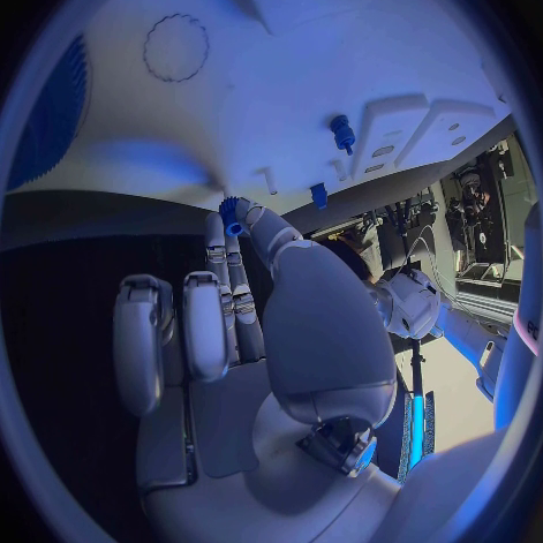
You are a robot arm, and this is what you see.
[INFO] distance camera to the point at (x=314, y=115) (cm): 8
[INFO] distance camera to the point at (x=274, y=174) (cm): 14
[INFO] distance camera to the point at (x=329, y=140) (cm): 10
